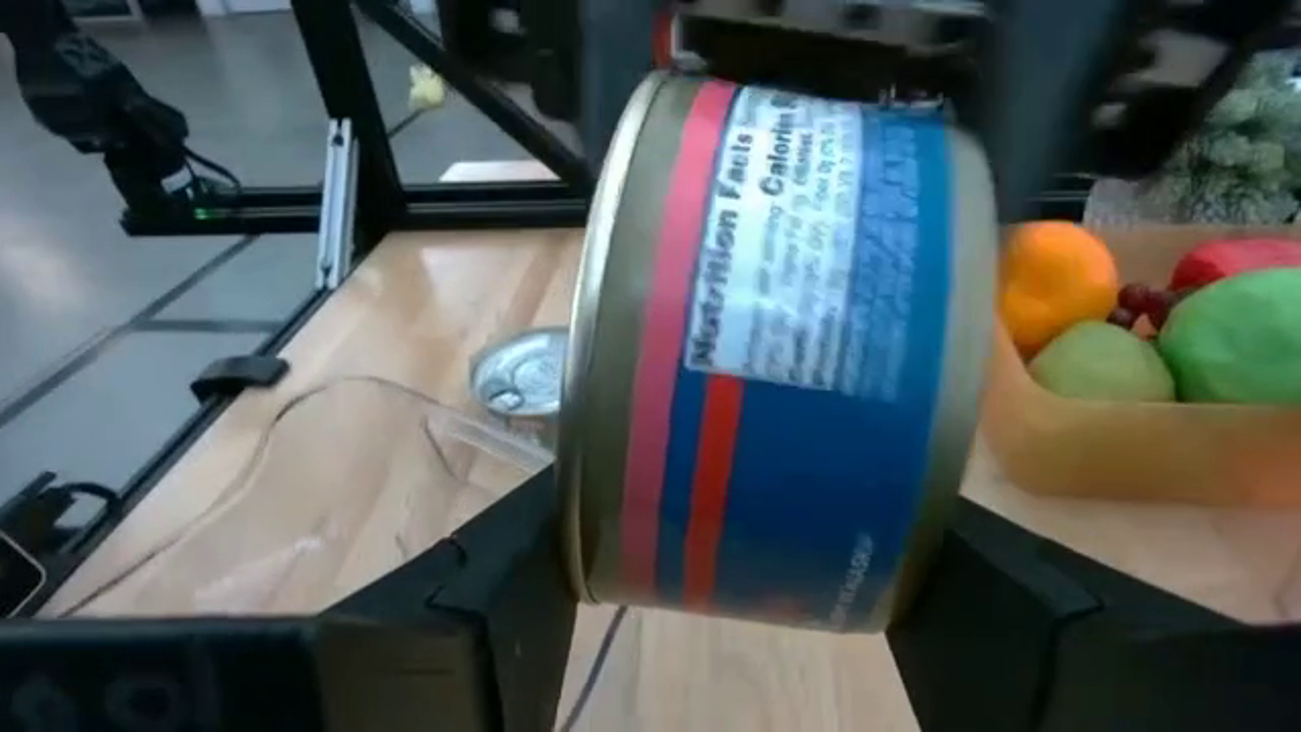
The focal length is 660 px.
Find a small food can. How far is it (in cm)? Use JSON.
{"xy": [517, 367], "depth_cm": 38.2}
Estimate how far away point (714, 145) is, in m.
0.076
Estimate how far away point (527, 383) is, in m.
0.373
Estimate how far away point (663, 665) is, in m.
0.268
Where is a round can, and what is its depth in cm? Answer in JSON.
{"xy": [783, 322], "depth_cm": 7.0}
